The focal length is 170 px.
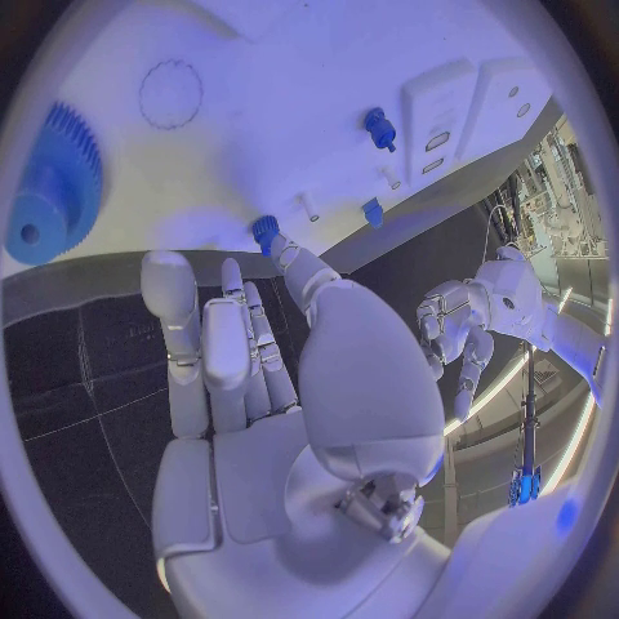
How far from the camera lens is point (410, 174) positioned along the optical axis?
0.13 m

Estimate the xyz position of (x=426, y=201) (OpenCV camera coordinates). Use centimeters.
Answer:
(21.7, -15.2, 23.9)

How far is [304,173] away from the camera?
0.10 metres

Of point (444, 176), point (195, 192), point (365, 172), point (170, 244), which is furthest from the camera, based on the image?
point (444, 176)

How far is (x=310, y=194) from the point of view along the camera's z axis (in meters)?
0.13

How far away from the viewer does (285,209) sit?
134 millimetres

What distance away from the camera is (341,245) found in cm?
29.7

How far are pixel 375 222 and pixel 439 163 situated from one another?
88 mm

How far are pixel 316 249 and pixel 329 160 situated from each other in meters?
0.16

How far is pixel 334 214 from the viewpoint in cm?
17.8

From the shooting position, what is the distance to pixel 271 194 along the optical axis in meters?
0.11

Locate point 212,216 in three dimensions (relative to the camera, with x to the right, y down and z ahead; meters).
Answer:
(-0.061, -0.050, 0.100)

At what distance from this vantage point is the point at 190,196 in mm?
77

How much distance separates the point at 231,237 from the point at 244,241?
0.057 ft

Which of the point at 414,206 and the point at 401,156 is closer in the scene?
the point at 401,156

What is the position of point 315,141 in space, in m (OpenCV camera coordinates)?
(0.007, -0.077, 0.081)

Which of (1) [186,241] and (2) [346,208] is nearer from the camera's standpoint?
(1) [186,241]

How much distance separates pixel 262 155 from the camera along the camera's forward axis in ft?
0.25

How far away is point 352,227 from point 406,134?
5.90 inches

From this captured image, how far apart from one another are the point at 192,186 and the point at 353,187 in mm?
130

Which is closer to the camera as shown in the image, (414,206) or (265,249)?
(265,249)

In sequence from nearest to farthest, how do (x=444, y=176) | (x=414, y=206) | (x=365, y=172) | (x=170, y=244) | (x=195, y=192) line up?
1. (x=195, y=192)
2. (x=170, y=244)
3. (x=365, y=172)
4. (x=444, y=176)
5. (x=414, y=206)

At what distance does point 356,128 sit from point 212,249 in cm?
13.1
